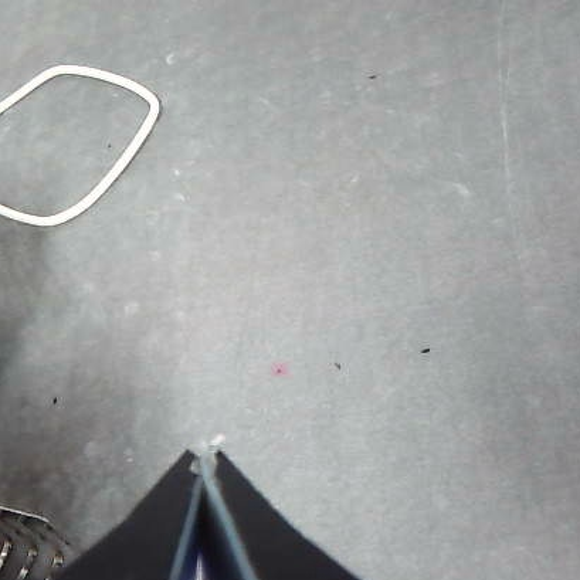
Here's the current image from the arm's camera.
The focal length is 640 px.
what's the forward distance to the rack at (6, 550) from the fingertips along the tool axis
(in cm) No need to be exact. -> 21 centimetres.
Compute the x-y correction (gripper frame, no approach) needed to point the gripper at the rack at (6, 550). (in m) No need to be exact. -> 0.13 metres left / 0.19 metres down.
